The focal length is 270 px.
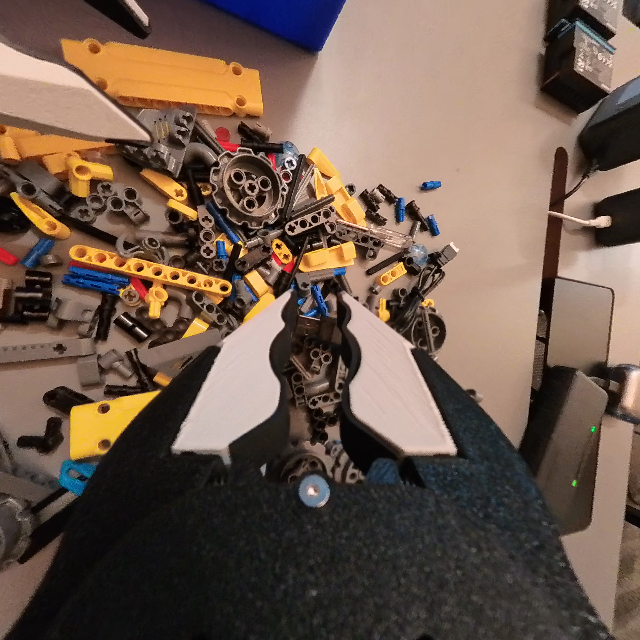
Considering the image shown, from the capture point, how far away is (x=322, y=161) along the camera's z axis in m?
0.165

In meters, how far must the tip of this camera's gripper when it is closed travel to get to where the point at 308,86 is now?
0.132

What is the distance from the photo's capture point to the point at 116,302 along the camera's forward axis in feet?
0.444

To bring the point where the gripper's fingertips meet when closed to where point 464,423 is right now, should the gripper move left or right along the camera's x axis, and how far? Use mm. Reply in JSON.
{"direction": "right", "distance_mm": 37}

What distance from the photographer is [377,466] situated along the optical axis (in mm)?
59

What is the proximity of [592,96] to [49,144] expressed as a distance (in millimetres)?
391

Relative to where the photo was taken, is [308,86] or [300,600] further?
[308,86]

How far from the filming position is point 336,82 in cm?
17.4

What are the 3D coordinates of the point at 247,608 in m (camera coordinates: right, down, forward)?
(-0.010, 0.042, 0.039)

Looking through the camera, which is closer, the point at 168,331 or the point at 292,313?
the point at 292,313

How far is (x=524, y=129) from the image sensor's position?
23.1cm

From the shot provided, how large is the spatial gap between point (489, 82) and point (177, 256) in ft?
0.899

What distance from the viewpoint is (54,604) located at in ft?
0.137

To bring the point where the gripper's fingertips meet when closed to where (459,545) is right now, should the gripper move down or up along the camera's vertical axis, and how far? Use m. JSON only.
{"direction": "down", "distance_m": 0.052}

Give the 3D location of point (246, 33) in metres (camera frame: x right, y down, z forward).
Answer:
(-0.043, -0.165, 0.155)

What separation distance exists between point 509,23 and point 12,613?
1.634 feet

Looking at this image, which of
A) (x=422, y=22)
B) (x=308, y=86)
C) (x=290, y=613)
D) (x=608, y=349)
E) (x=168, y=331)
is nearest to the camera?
(x=290, y=613)

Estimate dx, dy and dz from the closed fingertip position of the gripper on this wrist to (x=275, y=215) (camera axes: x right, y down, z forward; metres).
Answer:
(-0.026, -0.046, 0.001)

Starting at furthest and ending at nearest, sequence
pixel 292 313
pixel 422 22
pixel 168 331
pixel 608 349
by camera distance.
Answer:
pixel 608 349 → pixel 422 22 → pixel 168 331 → pixel 292 313

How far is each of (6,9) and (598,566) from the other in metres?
0.629

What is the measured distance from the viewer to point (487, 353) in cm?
22.7

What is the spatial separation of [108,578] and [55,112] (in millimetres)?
117

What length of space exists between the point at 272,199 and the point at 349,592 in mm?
160

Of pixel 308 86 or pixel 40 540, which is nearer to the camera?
pixel 40 540

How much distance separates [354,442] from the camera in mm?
75

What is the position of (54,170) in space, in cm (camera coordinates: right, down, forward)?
(-12.1, -6.8, 12.3)

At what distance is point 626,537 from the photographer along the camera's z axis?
167.2cm
